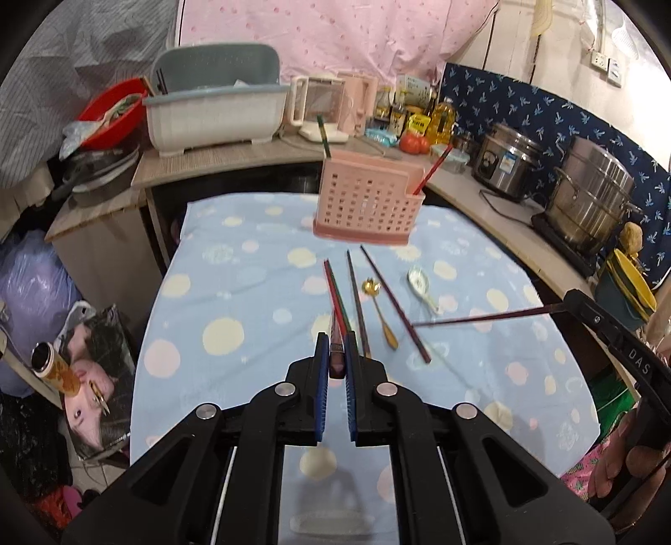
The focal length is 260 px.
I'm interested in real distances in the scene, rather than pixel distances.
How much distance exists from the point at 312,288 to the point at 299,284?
0.066 feet

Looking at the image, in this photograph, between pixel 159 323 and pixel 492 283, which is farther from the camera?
pixel 492 283

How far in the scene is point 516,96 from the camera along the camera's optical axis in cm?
74.3

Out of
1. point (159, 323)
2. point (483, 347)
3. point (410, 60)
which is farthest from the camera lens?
point (410, 60)

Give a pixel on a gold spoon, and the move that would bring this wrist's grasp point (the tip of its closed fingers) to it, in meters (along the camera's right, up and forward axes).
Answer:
(380, 310), offset (0.061, -0.019, 0.225)

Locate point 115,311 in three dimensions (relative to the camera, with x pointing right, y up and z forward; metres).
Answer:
(-0.625, -0.110, 0.529)

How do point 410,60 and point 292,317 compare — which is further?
point 410,60

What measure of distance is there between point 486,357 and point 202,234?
50.6 centimetres

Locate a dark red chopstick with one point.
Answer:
(336,359)

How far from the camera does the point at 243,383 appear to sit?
246 mm

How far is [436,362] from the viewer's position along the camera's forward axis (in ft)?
1.00

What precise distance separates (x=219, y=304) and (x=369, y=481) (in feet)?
0.91

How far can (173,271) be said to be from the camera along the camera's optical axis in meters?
0.34

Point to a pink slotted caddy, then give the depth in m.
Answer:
[365, 206], 0.428 m

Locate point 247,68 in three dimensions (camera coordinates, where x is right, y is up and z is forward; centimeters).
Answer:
(-28.7, 66.1, 60.5)

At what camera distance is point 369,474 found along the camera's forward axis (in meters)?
0.19

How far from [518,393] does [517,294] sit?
9.36 inches

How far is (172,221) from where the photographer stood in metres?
0.69

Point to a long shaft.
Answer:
(482, 317)

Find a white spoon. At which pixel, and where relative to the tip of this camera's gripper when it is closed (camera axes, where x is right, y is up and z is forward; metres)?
(422,285), offset (0.139, 0.014, 0.274)

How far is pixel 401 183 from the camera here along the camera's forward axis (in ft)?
1.31

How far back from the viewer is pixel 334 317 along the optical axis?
327 millimetres
